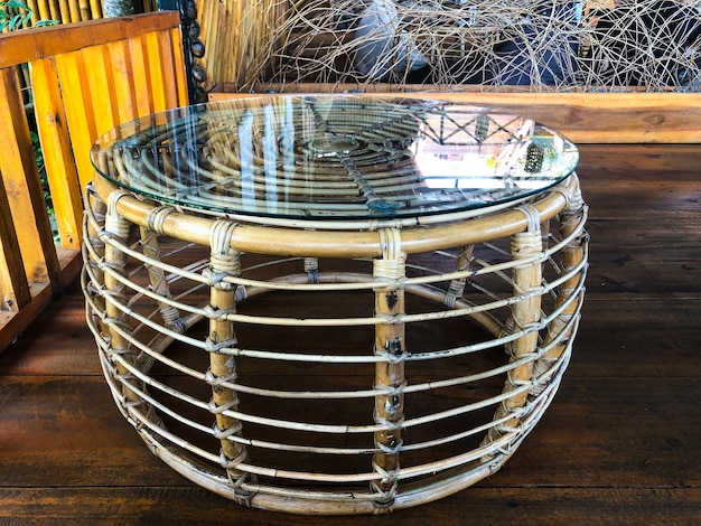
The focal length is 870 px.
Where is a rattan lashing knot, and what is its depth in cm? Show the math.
Position in the image: (115, 217)
Edges: (115, 190), (118, 238)
Size in the image = sqrt((118 - 115)**2 + (238 - 190)**2) = 48 px
Real size ~ 6.8 cm
Distance = focal length * real size / size in the image = 870 * 6.8 / 48 = 123.2 cm
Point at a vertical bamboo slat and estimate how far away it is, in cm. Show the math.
Position in the image: (58, 152)
Edges: (40, 60), (74, 249)
Size in the image = sqrt((74 - 40)**2 + (249 - 60)**2) = 192 px
Real size ~ 42.6 cm
Distance = focal length * real size / size in the image = 870 * 42.6 / 192 = 193.0 cm
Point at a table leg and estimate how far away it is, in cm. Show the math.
Position in the image: (389, 367)
Edges: (386, 510), (391, 228)
Size in the image = sqrt((391 - 386)**2 + (510 - 228)**2) = 282 px
Real size ~ 37.2 cm
Distance = focal length * real size / size in the image = 870 * 37.2 / 282 = 114.8 cm
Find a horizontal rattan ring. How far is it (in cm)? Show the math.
Position in the image: (346, 237)
Edges: (104, 200), (564, 207)
Size in the image = sqrt((564 - 104)**2 + (207 - 200)**2) = 460 px
Real size ~ 58.8 cm
Distance = focal length * real size / size in the image = 870 * 58.8 / 460 = 111.2 cm
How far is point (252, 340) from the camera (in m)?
1.697
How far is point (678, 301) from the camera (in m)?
1.863
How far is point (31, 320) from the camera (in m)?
1.759
